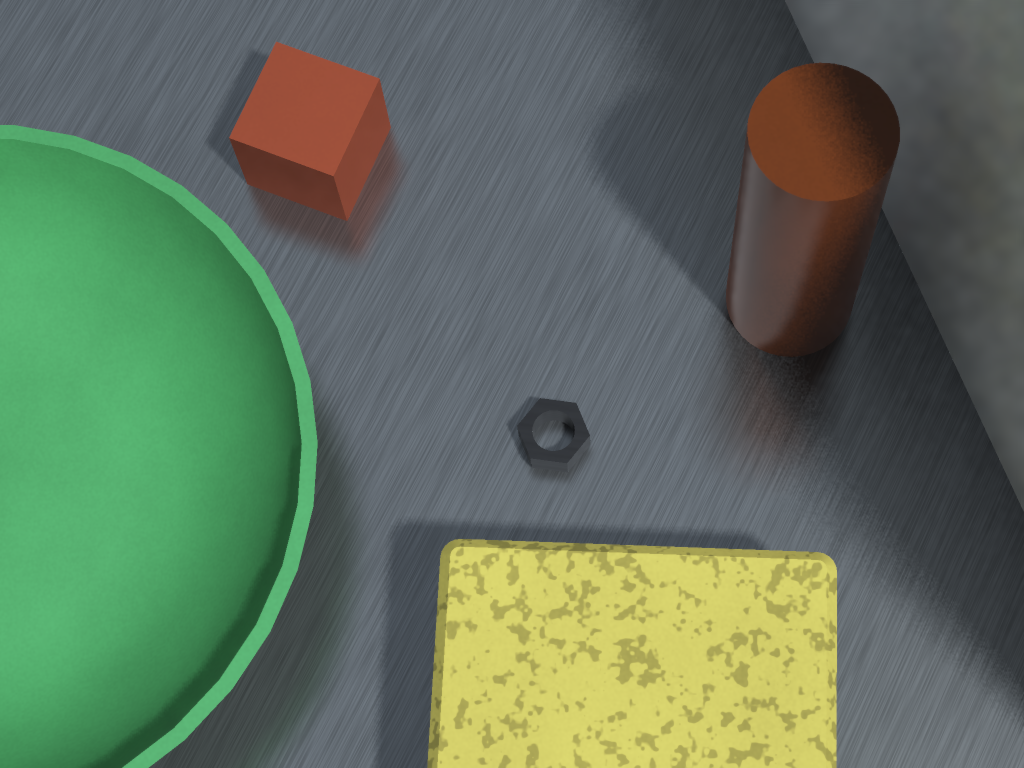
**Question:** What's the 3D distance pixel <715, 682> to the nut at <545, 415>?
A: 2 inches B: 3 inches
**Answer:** B

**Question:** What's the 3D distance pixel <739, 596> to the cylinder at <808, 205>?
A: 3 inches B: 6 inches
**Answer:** A

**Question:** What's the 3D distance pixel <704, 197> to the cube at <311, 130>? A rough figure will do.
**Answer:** 3 inches

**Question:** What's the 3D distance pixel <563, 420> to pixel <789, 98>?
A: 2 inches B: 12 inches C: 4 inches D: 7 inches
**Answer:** C

